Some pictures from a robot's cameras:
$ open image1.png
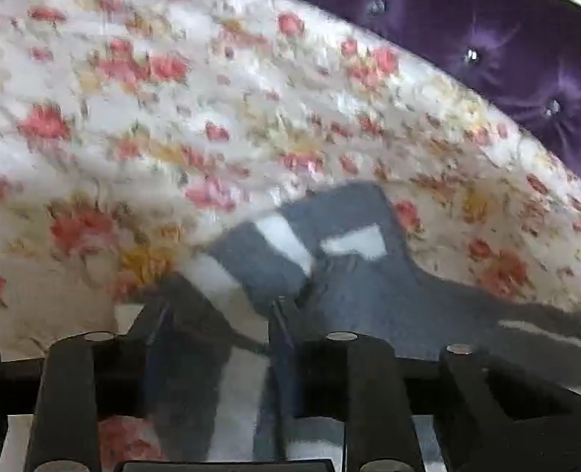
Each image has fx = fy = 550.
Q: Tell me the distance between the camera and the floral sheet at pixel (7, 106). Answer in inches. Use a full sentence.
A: The floral sheet at pixel (7, 106) appears at a camera distance of 8.5 inches.
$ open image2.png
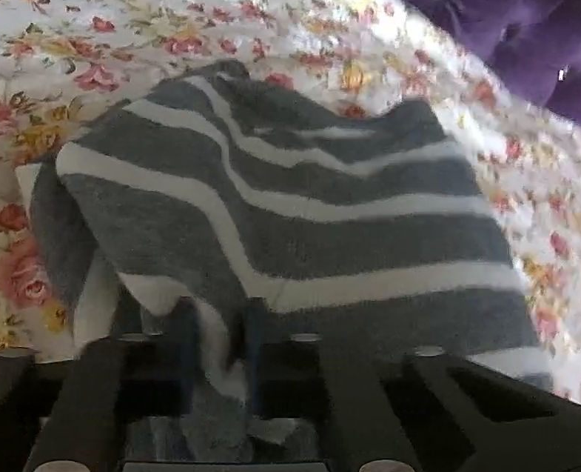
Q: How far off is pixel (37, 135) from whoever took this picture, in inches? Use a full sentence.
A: As far as I can tell, pixel (37, 135) is 8.1 inches from the camera.
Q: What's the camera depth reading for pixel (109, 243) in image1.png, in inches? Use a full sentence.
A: In camera coordinates, pixel (109, 243) in image1.png has a depth of 7.5 inches.
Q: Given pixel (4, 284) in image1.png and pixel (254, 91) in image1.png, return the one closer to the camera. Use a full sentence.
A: Comparing pixel (4, 284) in image1.png with pixel (254, 91) in image1.png, the nearer to the camera is pixel (4, 284) in image1.png.
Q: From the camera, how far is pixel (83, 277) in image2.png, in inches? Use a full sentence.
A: Along the camera's viewing axis, pixel (83, 277) in image2.png is 6.4 inches out.
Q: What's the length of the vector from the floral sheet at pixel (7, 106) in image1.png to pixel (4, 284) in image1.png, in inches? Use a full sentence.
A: In the real scene, the floral sheet at pixel (7, 106) in image1.png and pixel (4, 284) in image1.png are separated by 3.9 inches, point to point.
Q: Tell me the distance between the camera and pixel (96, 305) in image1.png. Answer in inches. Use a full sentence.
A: Pixel (96, 305) in image1.png appears at a camera distance of 6.7 inches.
